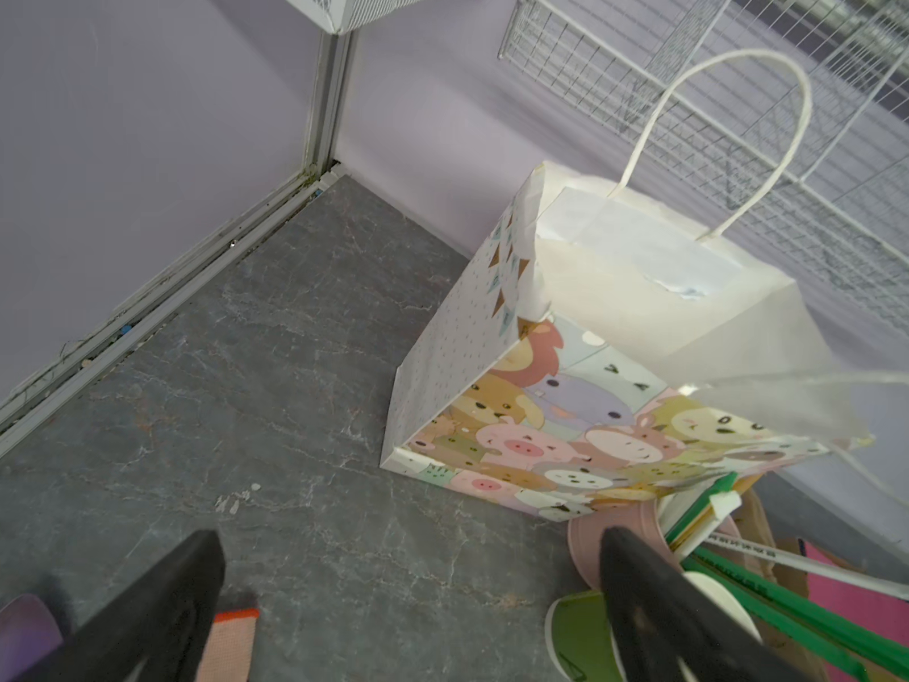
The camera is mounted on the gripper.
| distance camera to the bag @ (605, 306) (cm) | 32.1 |
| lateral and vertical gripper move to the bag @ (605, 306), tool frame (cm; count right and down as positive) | (+17.2, +3.6) |
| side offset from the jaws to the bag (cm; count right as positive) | +17.2 |
